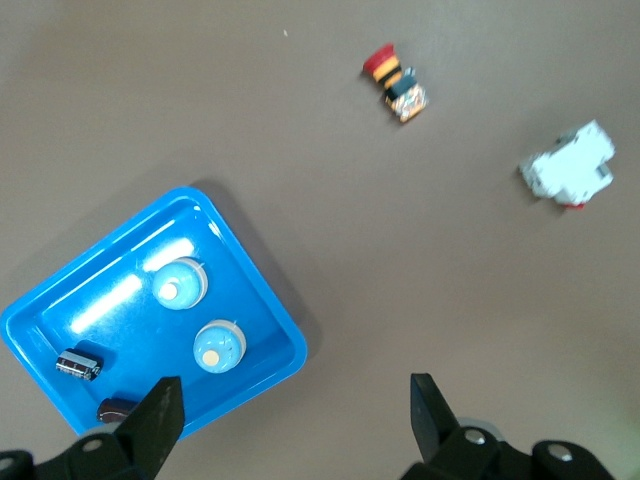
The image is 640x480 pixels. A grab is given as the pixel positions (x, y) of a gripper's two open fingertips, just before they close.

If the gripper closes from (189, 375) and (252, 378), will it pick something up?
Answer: No

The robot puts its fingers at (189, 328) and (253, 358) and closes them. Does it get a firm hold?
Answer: Yes

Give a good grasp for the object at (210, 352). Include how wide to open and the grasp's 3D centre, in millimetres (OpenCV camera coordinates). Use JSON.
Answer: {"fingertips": [[194, 323], [247, 362]], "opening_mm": 83, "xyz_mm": [-127, 128, 487]}

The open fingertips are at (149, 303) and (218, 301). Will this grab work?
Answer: Yes

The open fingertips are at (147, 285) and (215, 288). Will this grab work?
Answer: Yes

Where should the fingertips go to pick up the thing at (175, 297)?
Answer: [[163, 256], [201, 310]]

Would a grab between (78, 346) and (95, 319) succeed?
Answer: No

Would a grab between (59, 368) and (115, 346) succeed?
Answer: No

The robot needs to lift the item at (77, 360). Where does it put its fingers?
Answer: [[59, 338], [114, 376]]

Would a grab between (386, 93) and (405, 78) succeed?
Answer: No

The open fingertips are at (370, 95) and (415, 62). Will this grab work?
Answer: Yes

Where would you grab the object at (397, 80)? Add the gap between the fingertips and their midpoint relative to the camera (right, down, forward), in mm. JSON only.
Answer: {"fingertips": [[374, 102], [418, 69]], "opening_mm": 59, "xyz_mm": [83, -174, 431]}

